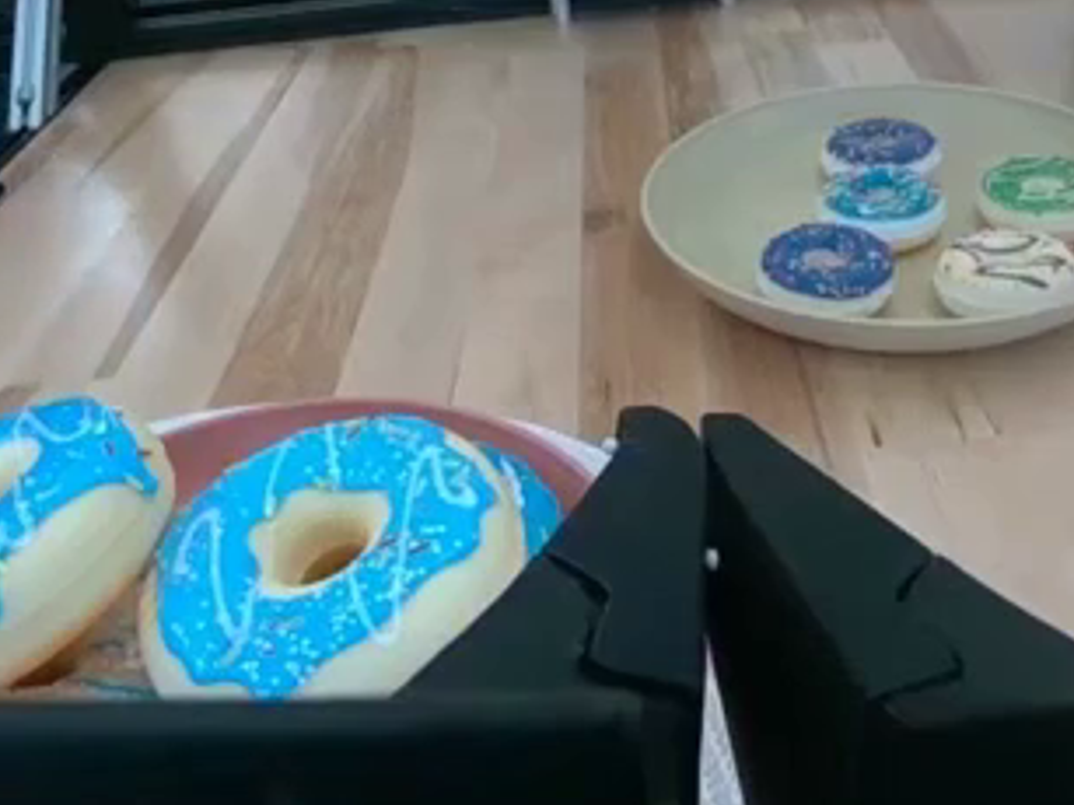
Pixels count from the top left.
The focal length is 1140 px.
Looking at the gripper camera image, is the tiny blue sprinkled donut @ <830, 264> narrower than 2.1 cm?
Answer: no
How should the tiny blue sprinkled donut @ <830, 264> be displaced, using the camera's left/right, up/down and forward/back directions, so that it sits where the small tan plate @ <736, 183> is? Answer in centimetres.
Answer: left 2.3 cm, then up 3.5 cm, then forward 8.2 cm
